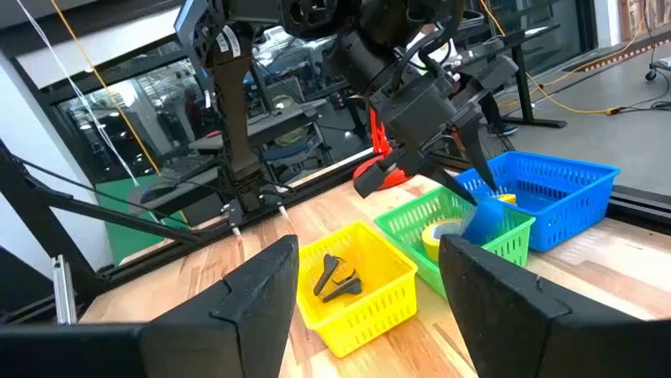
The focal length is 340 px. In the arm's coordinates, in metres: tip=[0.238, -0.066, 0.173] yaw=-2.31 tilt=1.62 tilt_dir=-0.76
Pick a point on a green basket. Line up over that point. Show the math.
Green basket: at (438, 205)
Going straight down, the gripper lands: below the picture
Gap right in the picture ≈ 0.075 m
Gap up in the picture ≈ 0.331 m
Picture right, in the arm's axes = (cos(yaw), sin(yaw)) = (cos(-2.31), sin(-2.31)) = (-0.674, -0.739)
Picture up, in the arm's axes = (-sin(yaw), cos(yaw)) = (0.739, -0.674)
Move = gap right × picture right + gap up × picture up = 0.075 × (-0.674, -0.739) + 0.331 × (0.739, -0.674) = (0.194, -0.279) m
New position = tip + move = (0.238, -0.066) + (0.194, -0.279) = (0.432, -0.345) m
Length of the move = √(0.194² + (-0.279)²) = 0.340 m
Lined up to begin with (within 0.02 m)? 0.340 ≥ 0.02, so no
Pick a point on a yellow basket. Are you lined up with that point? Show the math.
Yellow basket: at (350, 319)
Going straight down, the gripper lands: below the picture
Gap right in the picture ≈ -0.055 m
Gap up in the picture ≈ 0.155 m
Picture right, in the arm's axes = (cos(yaw), sin(yaw)) = (cos(-2.31), sin(-2.31)) = (-0.674, -0.739)
Picture up, in the arm's axes = (-sin(yaw), cos(yaw)) = (0.739, -0.674)
Move = gap right × picture right + gap up × picture up = -0.055 × (-0.674, -0.739) + 0.155 × (0.739, -0.674) = (0.152, -0.064) m
New position = tip + move = (0.238, -0.066) + (0.152, -0.064) = (0.390, -0.130) m
Length of the move = √(0.152² + (-0.064)²) = 0.165 m
Lined up (within 0.02 m)? 0.165 ≥ 0.02, so no
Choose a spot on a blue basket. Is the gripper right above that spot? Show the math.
Blue basket: at (560, 187)
Going straight down, the gripper lands: below the picture
Gap right in the picture ≈ 0.212 m
Gap up in the picture ≈ 0.289 m
Picture right, in the arm's axes = (cos(yaw), sin(yaw)) = (cos(-2.31), sin(-2.31)) = (-0.674, -0.739)
Picture up, in the arm's axes = (-sin(yaw), cos(yaw)) = (0.739, -0.674)
Move = gap right × picture right + gap up × picture up = 0.212 × (-0.674, -0.739) + 0.289 × (0.739, -0.674) = (0.071, -0.351) m
New position = tip + move = (0.238, -0.066) + (0.071, -0.351) = (0.309, -0.417) m
Length of the move = √(0.071² + (-0.351)²) = 0.358 m
Lined up (within 0.02 m)? 0.358 ≥ 0.02, so no
